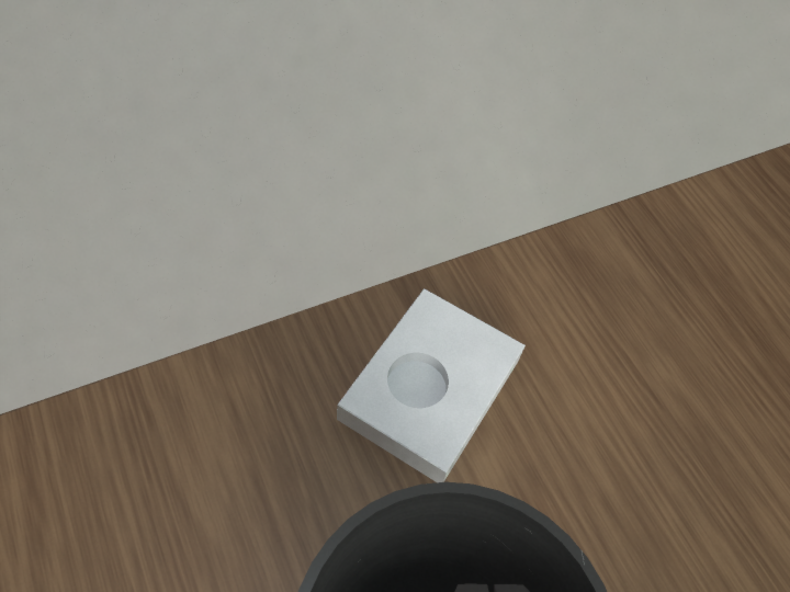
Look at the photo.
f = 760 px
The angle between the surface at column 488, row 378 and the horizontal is 0°.
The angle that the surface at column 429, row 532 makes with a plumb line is 7°.
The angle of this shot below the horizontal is 57°.
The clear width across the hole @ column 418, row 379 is 3 cm.
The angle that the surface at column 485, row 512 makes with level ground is 83°.
